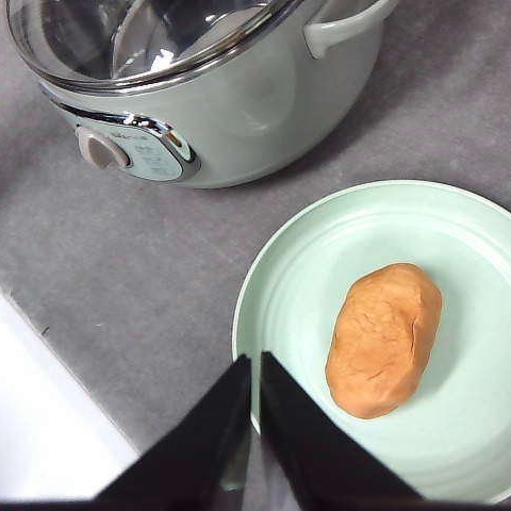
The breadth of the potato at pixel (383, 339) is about 6cm.
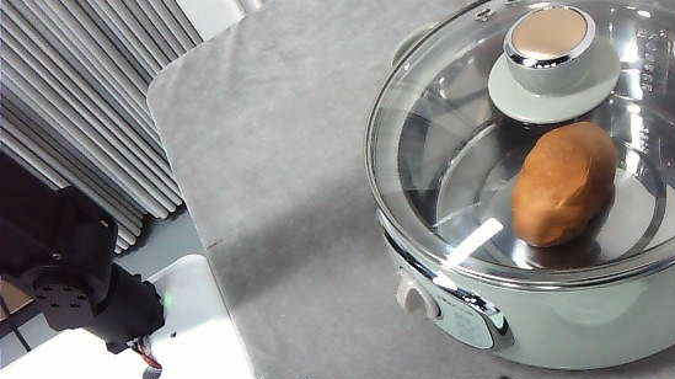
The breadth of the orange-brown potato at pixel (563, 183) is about 6cm.
